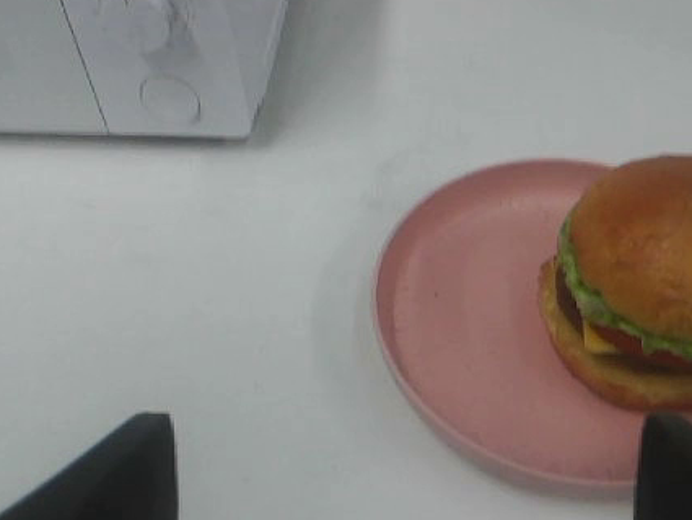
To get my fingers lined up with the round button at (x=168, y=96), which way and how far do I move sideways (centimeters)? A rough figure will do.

left: 14

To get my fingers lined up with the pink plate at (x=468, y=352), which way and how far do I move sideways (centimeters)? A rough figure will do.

right: 4

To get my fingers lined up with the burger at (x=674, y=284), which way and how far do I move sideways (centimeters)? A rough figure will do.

right: 12

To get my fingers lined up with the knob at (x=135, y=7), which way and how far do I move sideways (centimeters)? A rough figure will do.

left: 14

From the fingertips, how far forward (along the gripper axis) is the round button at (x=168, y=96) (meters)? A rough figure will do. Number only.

0.41

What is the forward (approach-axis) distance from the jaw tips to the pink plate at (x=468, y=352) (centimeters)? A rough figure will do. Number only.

29

